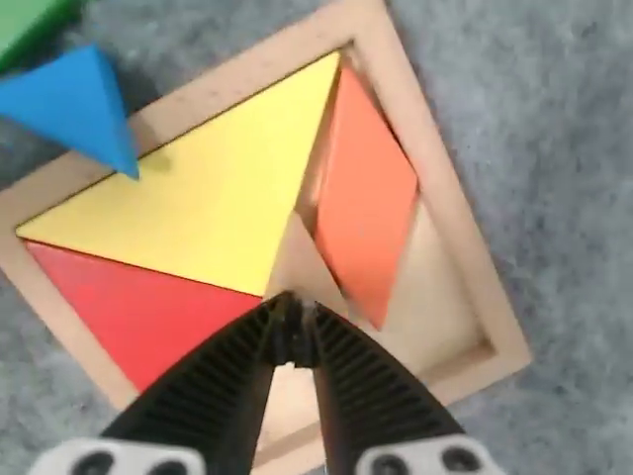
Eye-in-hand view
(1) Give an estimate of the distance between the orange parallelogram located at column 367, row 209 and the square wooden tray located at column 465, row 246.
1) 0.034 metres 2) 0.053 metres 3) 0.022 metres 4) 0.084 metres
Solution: 1)
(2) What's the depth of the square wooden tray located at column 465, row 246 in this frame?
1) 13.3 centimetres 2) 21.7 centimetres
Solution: 1)
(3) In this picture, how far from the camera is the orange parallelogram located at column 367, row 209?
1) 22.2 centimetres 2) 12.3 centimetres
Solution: 2)
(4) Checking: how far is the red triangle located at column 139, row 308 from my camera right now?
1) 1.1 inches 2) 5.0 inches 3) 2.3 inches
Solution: 2)
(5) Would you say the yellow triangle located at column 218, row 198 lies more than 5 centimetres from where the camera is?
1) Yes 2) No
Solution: 1)
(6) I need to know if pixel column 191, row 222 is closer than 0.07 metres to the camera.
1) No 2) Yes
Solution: 1)
